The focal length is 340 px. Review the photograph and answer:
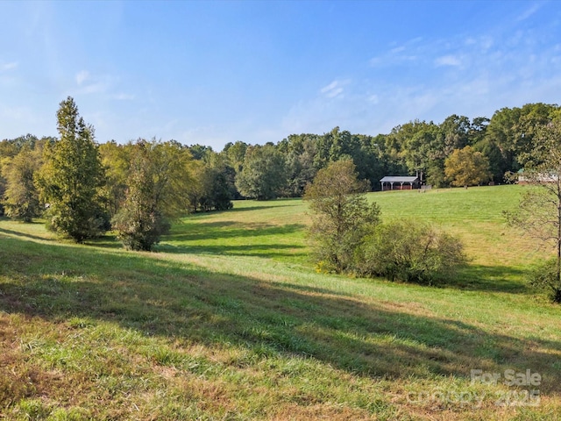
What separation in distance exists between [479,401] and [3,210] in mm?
73852

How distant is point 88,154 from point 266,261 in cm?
1767

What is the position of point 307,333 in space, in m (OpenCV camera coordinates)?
(0.42, 1.93, 5.41)

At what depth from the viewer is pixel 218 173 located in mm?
70250

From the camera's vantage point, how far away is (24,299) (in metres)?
5.09

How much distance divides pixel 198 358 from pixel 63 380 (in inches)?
51.6

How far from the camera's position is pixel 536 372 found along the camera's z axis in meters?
5.25

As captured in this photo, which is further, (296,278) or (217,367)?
(296,278)

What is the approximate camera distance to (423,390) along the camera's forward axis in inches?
158

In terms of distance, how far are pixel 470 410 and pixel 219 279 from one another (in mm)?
6673

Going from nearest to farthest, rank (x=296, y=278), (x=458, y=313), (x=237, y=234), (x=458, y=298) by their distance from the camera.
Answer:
(x=458, y=313) → (x=296, y=278) → (x=458, y=298) → (x=237, y=234)

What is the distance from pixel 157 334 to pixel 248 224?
4374 centimetres

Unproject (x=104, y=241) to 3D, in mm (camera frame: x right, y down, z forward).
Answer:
(-16542, 2929, 32438)

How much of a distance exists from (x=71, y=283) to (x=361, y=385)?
5.21 m

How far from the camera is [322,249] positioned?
2217 cm

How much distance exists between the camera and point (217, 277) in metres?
9.56

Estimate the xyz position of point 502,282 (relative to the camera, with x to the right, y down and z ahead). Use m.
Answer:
(13.01, 4.23, 20.17)

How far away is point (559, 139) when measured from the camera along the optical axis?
1608cm

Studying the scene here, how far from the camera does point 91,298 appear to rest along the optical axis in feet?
18.1

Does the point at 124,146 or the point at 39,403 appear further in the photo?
the point at 124,146

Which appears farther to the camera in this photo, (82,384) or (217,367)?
(217,367)

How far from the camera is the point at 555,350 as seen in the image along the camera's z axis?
689cm

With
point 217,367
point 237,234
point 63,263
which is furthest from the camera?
point 237,234
